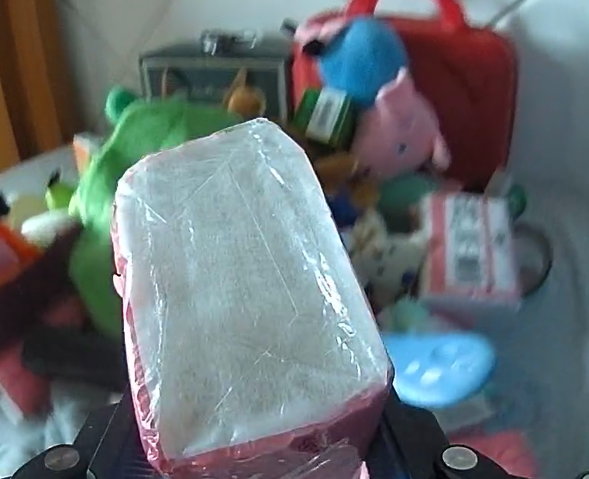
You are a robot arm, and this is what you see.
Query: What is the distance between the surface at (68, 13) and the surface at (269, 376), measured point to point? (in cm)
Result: I'd say 102.6cm.
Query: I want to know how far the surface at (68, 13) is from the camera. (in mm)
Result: 845mm or so.
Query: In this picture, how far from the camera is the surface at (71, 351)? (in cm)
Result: Roughly 29.0cm from the viewpoint.
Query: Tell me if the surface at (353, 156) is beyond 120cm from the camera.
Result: no
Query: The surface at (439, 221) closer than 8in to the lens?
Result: no
